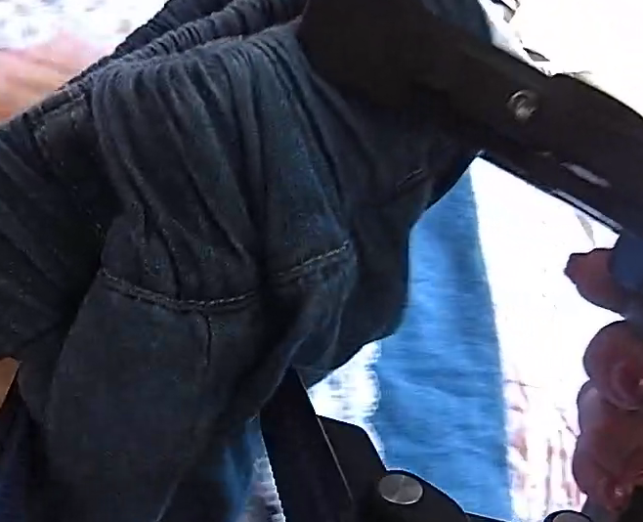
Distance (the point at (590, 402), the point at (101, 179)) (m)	0.161
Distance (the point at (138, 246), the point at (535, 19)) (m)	2.063
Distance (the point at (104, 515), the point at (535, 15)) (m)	2.085
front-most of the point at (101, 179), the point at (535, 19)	point at (101, 179)
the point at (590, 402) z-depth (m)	0.177
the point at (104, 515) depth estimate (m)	0.111
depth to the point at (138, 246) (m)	0.097
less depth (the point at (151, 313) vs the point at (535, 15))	point at (151, 313)
